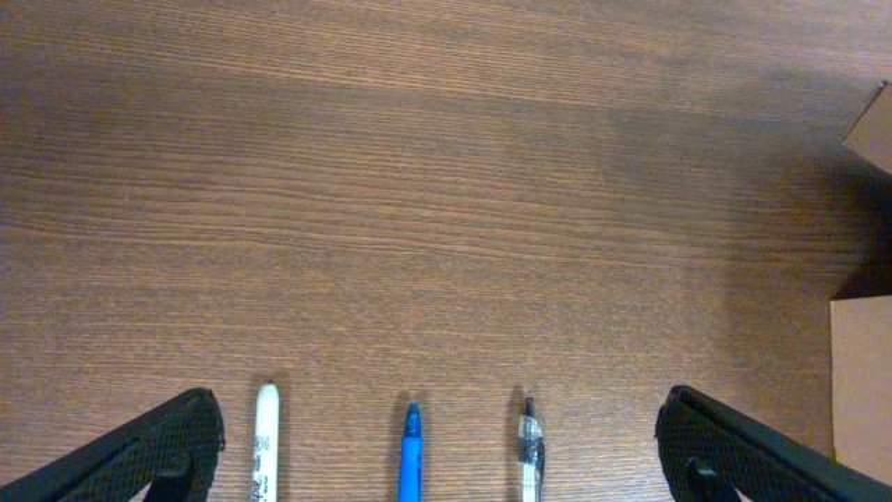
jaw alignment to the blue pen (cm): left 1.7 / down 11.6
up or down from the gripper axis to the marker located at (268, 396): down
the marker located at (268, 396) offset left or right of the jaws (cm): left 9.2
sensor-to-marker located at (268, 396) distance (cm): 23.2
